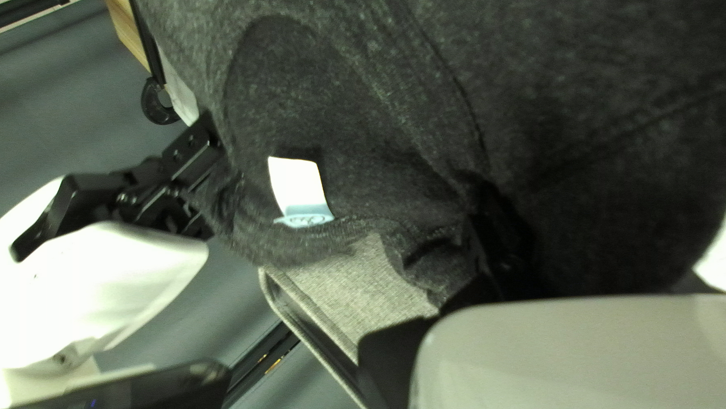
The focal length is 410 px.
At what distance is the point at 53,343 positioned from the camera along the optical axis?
231 millimetres

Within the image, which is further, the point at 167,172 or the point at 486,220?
the point at 167,172

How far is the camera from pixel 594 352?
2.63 inches

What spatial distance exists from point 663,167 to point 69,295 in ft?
0.85

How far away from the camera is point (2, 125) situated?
28.45 inches

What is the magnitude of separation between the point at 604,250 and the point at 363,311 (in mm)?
298

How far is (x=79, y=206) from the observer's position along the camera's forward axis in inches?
7.90

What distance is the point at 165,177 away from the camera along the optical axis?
0.22 meters

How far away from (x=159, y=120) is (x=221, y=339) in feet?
1.33

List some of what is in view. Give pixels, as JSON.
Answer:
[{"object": "sweatshirt", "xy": [363, 98]}]

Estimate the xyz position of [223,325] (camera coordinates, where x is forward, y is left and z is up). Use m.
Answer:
(0.682, 0.236, -0.187)

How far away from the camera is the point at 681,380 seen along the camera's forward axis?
0.203 ft

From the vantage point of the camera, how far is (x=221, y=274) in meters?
0.71

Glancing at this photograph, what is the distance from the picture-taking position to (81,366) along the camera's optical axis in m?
0.25

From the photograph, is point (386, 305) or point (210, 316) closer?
point (386, 305)

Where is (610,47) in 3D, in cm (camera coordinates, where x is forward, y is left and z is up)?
(8.9, -5.4, 3.7)

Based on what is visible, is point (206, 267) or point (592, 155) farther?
point (206, 267)

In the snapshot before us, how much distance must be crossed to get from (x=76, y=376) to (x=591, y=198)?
292 mm
